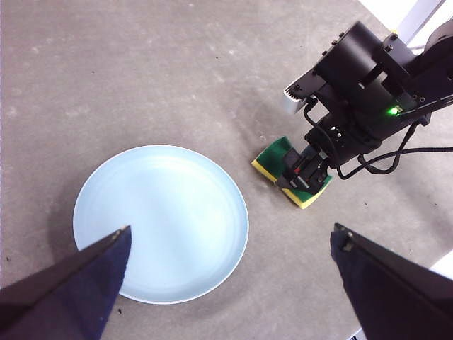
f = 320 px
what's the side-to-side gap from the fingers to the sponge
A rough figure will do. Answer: Right 5 centimetres
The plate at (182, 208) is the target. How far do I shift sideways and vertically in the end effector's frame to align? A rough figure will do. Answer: Left 6 centimetres, down 12 centimetres
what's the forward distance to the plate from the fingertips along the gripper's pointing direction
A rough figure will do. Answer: Roughly 25 centimetres
